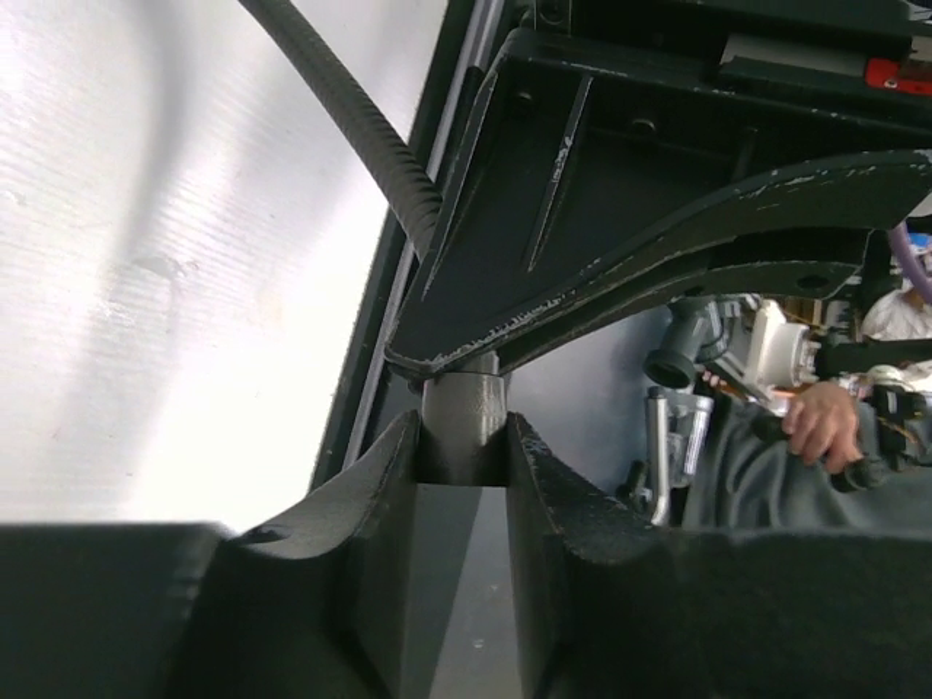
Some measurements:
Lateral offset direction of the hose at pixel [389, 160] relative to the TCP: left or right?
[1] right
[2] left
2
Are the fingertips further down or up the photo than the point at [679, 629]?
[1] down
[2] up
2
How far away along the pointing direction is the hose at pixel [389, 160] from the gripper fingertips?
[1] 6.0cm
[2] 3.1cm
1
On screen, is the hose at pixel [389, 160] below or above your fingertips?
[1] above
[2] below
1
